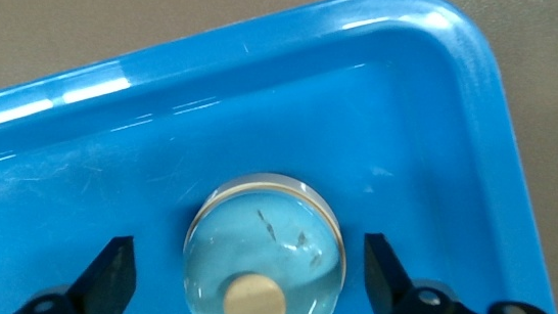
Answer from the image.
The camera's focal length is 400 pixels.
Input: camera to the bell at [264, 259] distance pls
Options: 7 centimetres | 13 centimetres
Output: 13 centimetres
